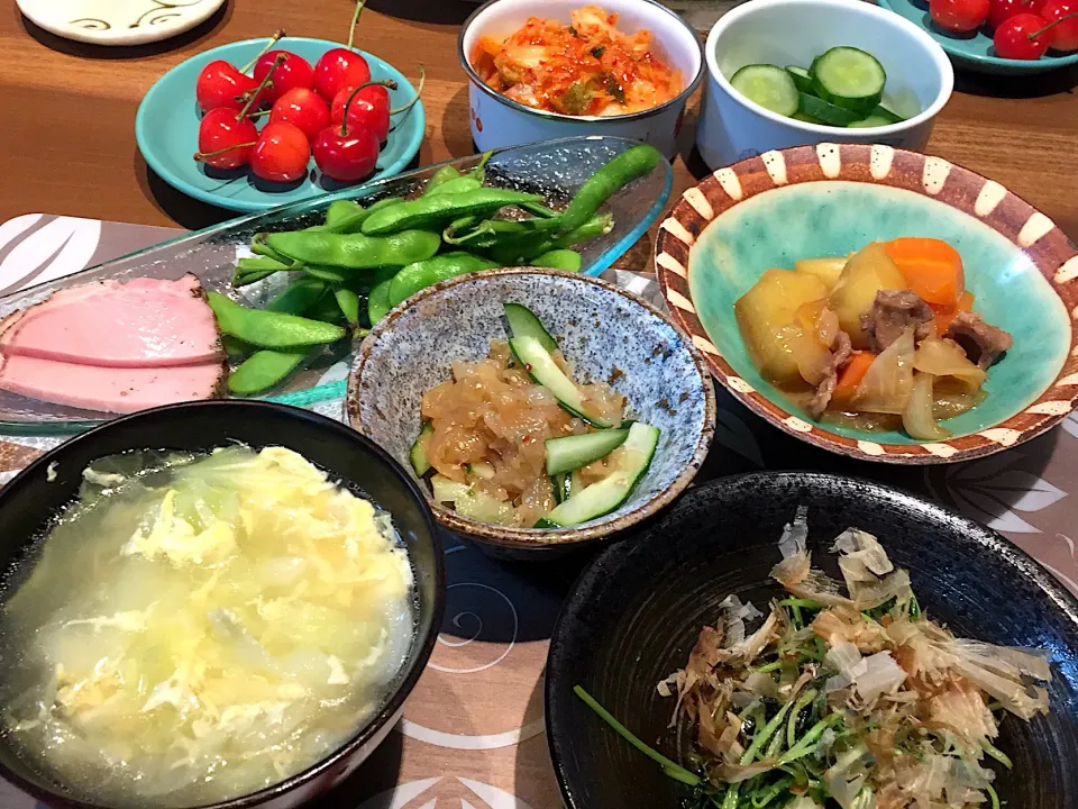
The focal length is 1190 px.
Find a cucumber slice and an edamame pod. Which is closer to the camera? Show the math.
Cucumber slice: at (610, 483), depth: about 38.8 cm
Edamame pod: at (441, 210), depth: about 45.2 cm
Compare the depths: 38.8 < 45.2
Closer: cucumber slice
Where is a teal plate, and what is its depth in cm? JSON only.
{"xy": [243, 188], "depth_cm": 52.2}
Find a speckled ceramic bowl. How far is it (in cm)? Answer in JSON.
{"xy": [585, 345], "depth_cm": 42.9}
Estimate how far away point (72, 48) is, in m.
0.593
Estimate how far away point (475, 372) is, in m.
0.413
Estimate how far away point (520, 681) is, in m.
0.375
